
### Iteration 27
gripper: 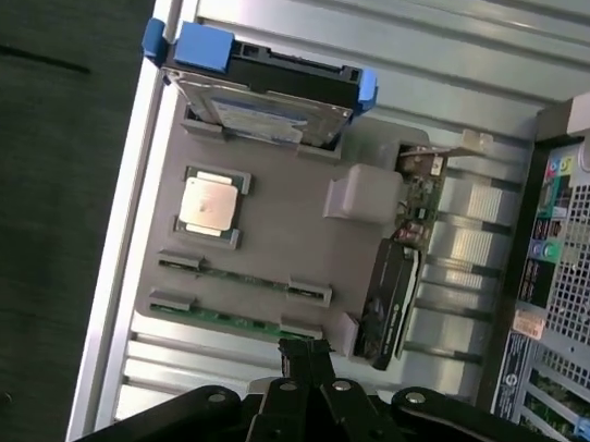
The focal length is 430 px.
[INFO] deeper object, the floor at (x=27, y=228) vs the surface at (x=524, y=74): The floor at (x=27, y=228).

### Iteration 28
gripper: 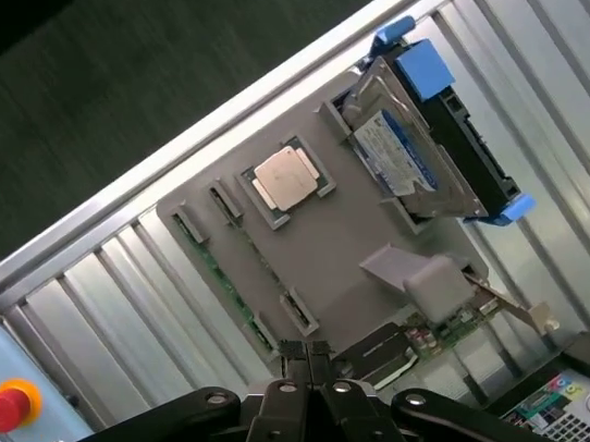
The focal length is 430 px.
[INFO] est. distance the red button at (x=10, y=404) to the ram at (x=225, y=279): 17.9 centimeters.
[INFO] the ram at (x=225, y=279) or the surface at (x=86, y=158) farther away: The surface at (x=86, y=158).

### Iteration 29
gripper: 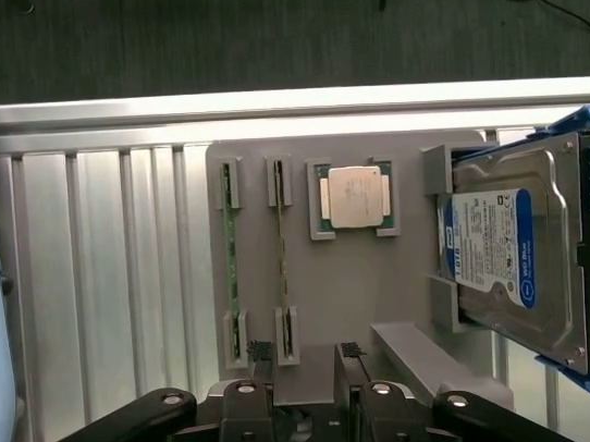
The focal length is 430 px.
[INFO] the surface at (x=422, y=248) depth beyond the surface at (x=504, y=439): 23.7 centimeters.
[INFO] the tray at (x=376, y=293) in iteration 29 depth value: 32.1 centimeters.
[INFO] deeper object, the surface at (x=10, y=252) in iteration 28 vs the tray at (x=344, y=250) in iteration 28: The surface at (x=10, y=252) in iteration 28.

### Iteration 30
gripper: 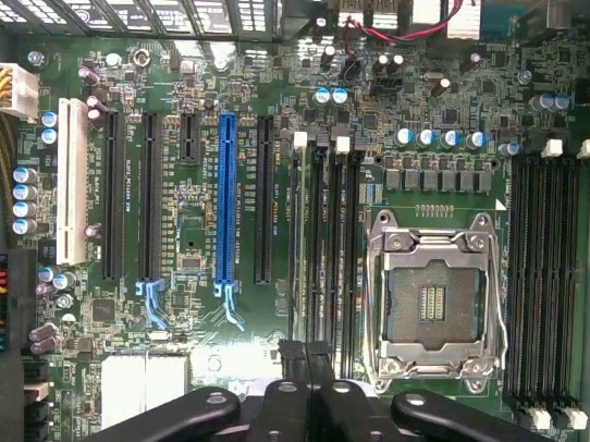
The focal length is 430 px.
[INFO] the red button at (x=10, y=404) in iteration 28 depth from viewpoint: 30.2 centimeters.
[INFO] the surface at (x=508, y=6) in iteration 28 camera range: 38.0 centimeters.
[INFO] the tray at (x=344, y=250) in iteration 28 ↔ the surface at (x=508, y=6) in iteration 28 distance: 26.1 centimeters.
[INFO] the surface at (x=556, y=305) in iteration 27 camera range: 32.1 centimeters.
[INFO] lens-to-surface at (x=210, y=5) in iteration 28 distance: 119.8 centimeters.
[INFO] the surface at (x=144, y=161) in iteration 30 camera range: 23.1 centimeters.
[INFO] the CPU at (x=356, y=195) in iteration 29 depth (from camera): 30.5 centimeters.
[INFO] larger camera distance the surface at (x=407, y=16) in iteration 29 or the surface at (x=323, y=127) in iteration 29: The surface at (x=407, y=16) in iteration 29.
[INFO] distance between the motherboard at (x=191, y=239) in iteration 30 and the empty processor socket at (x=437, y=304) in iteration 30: 14.2 centimeters.
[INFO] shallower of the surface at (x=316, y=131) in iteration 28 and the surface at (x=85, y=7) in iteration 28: The surface at (x=316, y=131) in iteration 28.
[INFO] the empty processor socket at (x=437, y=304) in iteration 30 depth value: 24.2 centimeters.
